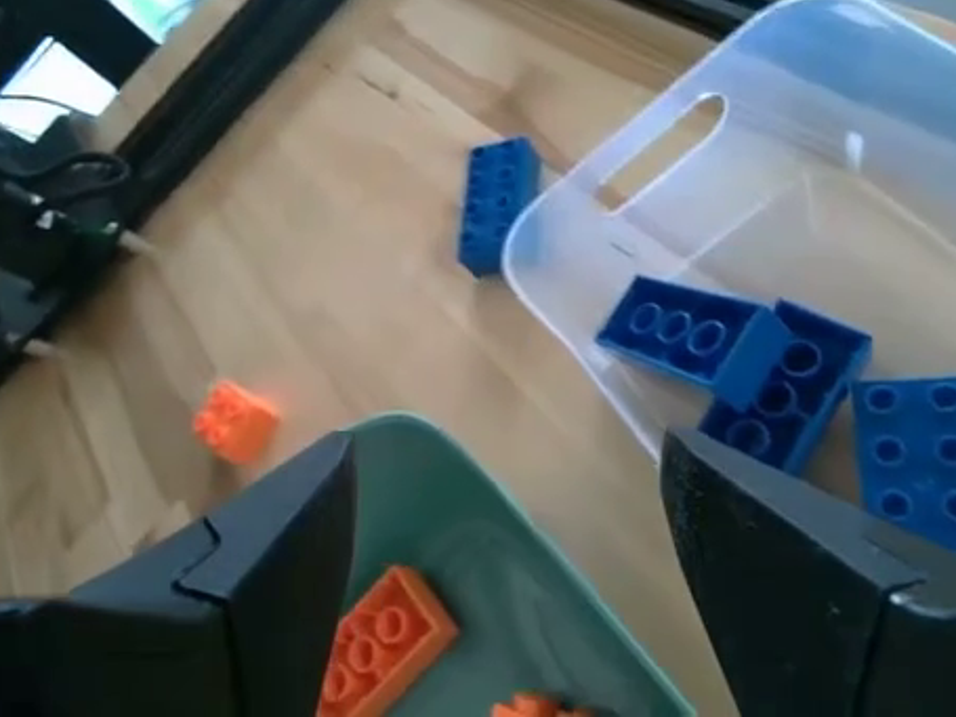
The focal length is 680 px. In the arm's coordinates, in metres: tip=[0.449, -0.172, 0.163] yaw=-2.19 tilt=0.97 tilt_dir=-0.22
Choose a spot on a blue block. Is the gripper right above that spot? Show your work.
Blue block: pixel (917, 421)
Spot straight below the gripper: (716, 596)
Error right in the picture ≈ 0.072 m
Error up in the picture ≈ 0.042 m
Picture right, in the arm's axes = (cos(yaw), sin(yaw)) = (cos(-2.19), sin(-2.19)) = (-0.580, -0.814)
Picture up, in the arm's axes = (-sin(yaw), cos(yaw)) = (0.814, -0.580)
Move = error right × picture right + error up × picture up = 0.072 × (-0.580, -0.814) + 0.042 × (0.814, -0.580) = (-0.008, -0.083) m
New position = tip + move = (0.449, -0.172) + (-0.008, -0.083) = (0.441, -0.255) m
Length of the move = √((-0.008)² + (-0.083)²) = 0.083 m
Lined up (within 0.02 m)? 0.083 ≥ 0.02, so no
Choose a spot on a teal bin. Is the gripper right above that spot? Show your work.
Teal bin: pixel (545, 640)
Spot straight below the gripper: (716, 596)
Error right in the picture ≈ -0.064 m
Error up in the picture ≈ -0.012 m
Picture right, in the arm's axes = (cos(yaw), sin(yaw)) = (cos(-2.19), sin(-2.19)) = (-0.580, -0.814)
Picture up, in the arm's axes = (-sin(yaw), cos(yaw)) = (0.814, -0.580)
Move = error right × picture right + error up × picture up = -0.064 × (-0.580, -0.814) + (-0.012) × (0.814, -0.580) = (0.027, 0.059) m
New position = tip + move = (0.449, -0.172) + (0.027, 0.059) = (0.476, -0.113) m
Length of the move = √(0.027² + 0.059²) = 0.065 m
Lined up (within 0.02 m)? 0.065 ≥ 0.02, so no
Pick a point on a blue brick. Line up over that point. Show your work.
Blue brick: pixel (503, 162)
Spot straight below the gripper: (716, 596)
Error right in the picture ≈ -0.061 m
Error up in the picture ≈ 0.203 m
Picture right, in the arm's axes = (cos(yaw), sin(yaw)) = (cos(-2.19), sin(-2.19)) = (-0.580, -0.814)
Picture up, in the arm's axes = (-sin(yaw), cos(yaw)) = (0.814, -0.580)
Move = error right × picture right + error up × picture up = -0.061 × (-0.580, -0.814) + 0.203 × (0.814, -0.580) = (0.201, -0.068) m
New position = tip + move = (0.449, -0.172) + (0.201, -0.068) = (0.650, -0.240) m
Length of the move = √(0.201² + (-0.068)²) = 0.212 m
Lined up before moving (within 0.02 m)? 0.212 ≥ 0.02, so no
